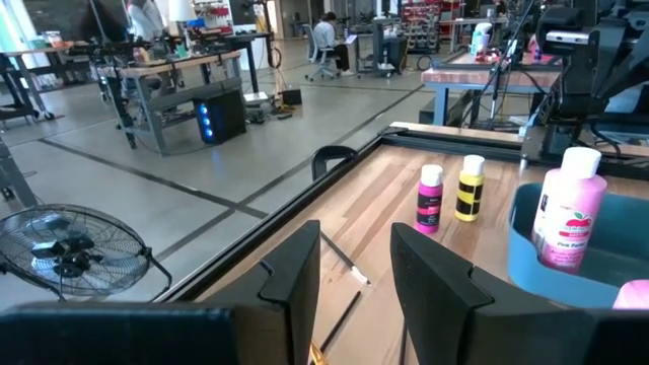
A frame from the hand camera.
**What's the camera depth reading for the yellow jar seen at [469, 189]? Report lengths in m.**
0.478 m

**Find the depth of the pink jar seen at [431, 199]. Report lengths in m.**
0.456 m

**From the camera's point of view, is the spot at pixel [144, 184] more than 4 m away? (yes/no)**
No

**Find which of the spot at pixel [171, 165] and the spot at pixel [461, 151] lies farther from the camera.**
The spot at pixel [171, 165]

